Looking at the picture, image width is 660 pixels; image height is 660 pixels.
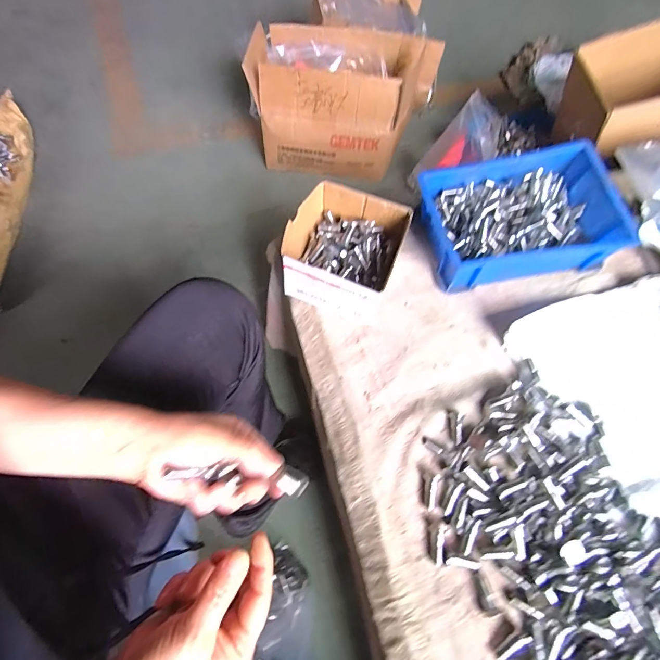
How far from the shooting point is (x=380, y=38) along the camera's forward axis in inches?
38.31

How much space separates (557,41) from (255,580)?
6.612 ft

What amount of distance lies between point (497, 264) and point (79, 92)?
1506 millimetres

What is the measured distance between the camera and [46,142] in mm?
1087

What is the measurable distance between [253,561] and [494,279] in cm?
46.1

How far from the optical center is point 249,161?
110.4 centimetres

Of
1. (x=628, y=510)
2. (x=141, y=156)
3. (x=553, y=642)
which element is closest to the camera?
(x=553, y=642)

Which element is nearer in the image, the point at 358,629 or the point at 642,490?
the point at 642,490

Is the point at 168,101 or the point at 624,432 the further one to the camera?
the point at 168,101

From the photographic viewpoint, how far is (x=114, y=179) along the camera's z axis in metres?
1.065

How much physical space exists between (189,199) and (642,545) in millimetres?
1137

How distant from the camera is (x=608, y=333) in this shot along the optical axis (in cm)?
50.8

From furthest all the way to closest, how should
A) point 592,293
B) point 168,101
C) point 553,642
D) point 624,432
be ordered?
1. point 168,101
2. point 592,293
3. point 624,432
4. point 553,642

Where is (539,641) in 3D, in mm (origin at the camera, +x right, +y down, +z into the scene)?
(197, 292, 342)

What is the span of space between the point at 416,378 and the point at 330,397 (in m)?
0.116

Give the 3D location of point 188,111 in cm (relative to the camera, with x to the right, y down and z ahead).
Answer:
(-48.2, -74.7, 124.4)

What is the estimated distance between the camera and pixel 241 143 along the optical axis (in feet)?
3.662

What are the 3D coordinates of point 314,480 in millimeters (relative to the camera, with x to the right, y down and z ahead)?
(-29, 279, 677)

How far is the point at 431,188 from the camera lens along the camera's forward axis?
542mm

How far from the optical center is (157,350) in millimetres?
389

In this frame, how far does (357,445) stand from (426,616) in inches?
6.74

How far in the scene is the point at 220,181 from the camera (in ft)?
3.404

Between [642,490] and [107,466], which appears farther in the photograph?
[642,490]
